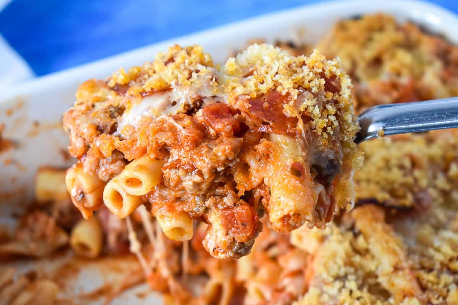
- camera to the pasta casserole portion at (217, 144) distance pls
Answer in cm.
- 20.5 cm
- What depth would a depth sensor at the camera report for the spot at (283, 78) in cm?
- 21.5 cm
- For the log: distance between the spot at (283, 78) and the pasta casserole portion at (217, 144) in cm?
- 3.2 cm
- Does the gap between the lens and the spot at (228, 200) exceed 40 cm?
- no
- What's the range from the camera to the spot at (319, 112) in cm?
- 21.0 cm
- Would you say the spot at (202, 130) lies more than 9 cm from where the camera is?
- yes
